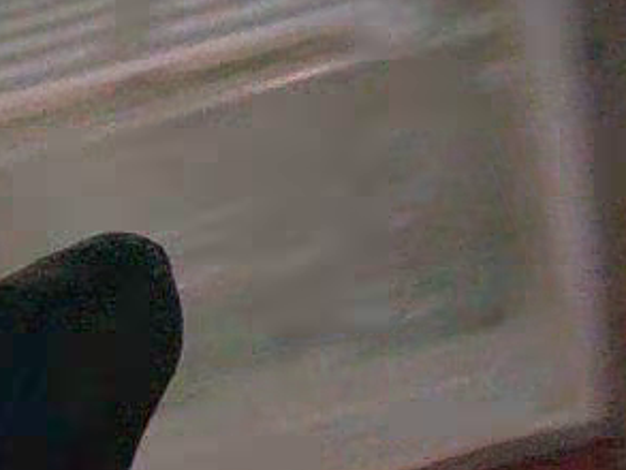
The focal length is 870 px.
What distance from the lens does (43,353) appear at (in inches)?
2.90

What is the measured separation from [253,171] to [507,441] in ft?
0.705

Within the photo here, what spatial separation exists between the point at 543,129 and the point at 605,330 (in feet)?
0.385

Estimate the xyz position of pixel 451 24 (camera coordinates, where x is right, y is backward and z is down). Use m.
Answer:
(0.069, -0.425, -0.104)

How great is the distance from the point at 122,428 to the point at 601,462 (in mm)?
479

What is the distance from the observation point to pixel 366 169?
50.2cm

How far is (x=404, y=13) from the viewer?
419 mm

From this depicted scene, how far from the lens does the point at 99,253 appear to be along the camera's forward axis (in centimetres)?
9.6

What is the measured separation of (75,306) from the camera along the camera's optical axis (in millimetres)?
81

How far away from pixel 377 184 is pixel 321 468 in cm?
17.3

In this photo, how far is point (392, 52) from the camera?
437 mm

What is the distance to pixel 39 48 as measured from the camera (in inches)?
19.20

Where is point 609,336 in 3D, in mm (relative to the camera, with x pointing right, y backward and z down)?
(143, -407, 49)

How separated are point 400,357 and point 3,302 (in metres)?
0.495

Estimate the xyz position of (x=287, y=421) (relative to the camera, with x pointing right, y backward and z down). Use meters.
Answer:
(-0.015, -0.557, 0.118)

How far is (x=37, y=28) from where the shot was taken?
1.683ft

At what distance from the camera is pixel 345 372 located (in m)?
0.568
